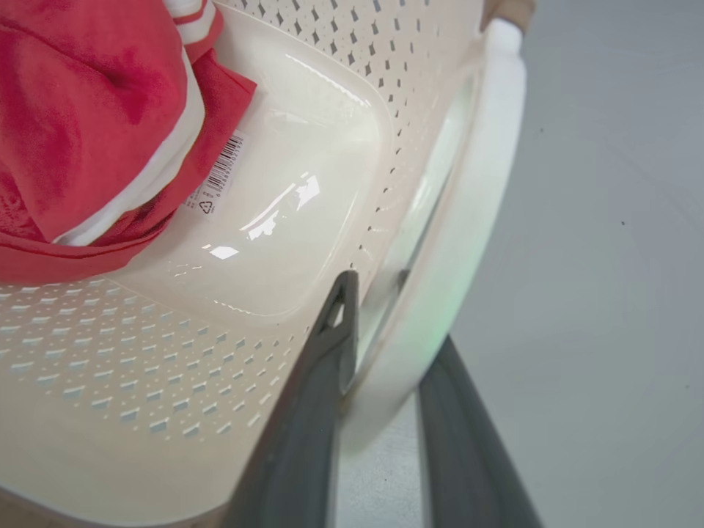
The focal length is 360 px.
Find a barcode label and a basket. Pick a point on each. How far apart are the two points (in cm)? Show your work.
Barcode label: at (205, 196), depth: about 24.8 cm
Basket: at (91, 386), depth: about 16.8 cm
Difference across the image: about 10.5 cm
Depth difference = 24.8 - 16.8 = 8.0 cm
Straight-line distance = sqrt(difference across the image^2 + depth difference^2) = sqrt(10.5^2 + 8.0^2) = 13.2 cm
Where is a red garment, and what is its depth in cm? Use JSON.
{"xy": [71, 79], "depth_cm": 17.2}
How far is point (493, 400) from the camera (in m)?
0.259
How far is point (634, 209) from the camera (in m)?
0.259
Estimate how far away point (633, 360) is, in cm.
25.8
